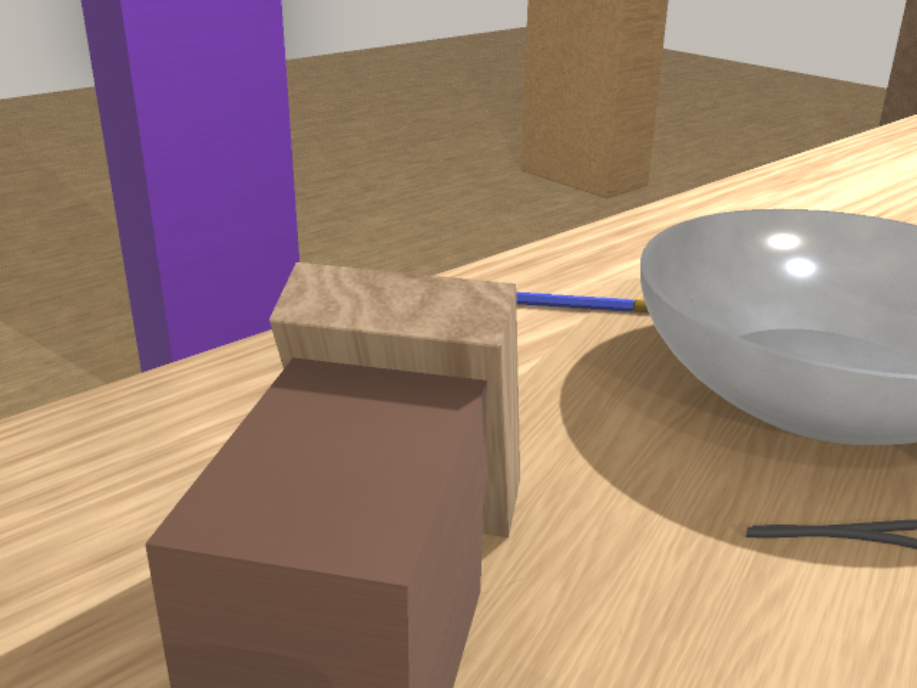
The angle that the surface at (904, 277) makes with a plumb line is 33°.
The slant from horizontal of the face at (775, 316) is 37°.
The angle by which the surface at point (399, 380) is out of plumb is 90°.
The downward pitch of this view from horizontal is 27°.
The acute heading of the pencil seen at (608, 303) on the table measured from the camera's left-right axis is 8°.
